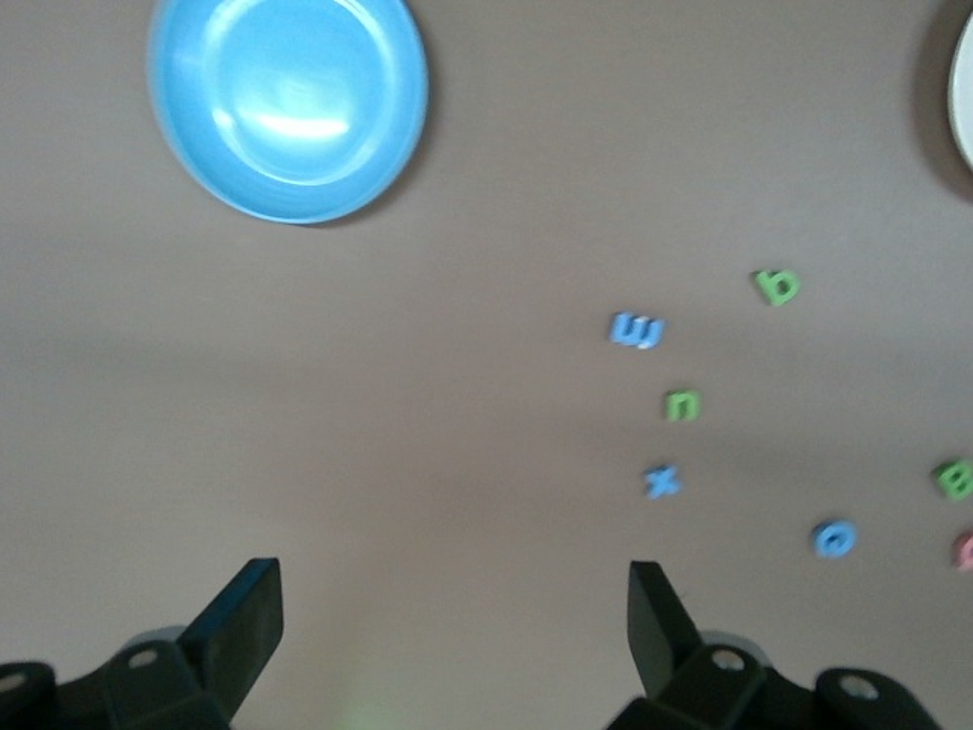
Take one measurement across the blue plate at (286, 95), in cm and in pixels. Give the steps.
Physical size ~ 19.9 cm
Opposite edges: (155, 112), (426, 112)
Size in the image = 426 - 155 = 271 px
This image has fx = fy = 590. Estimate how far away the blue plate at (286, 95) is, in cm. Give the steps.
Distance = focal length * physical size / size in the image = 590 * 19.9 / 271 = 43.3 cm
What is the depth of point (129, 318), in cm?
49.1
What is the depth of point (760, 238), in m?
0.468
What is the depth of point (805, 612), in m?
0.545
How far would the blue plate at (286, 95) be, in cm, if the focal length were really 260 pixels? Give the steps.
Distance = focal length * physical size / size in the image = 260 * 19.9 / 271 = 19.1 cm
